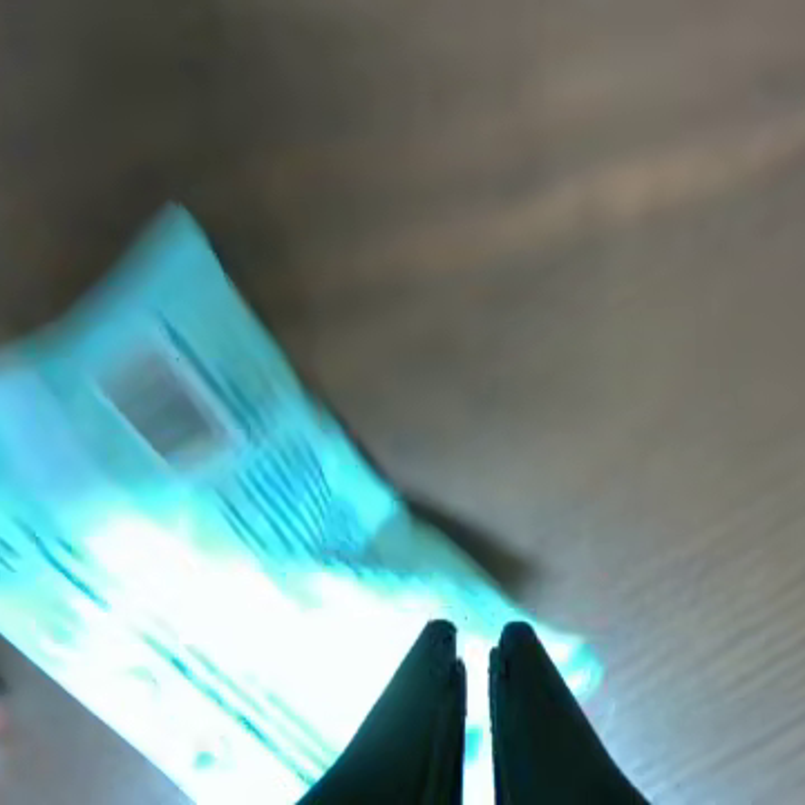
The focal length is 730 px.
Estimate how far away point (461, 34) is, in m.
0.169
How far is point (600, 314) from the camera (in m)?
0.177
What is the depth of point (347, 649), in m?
0.150
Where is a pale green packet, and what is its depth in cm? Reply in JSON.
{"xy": [144, 566], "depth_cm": 13.9}
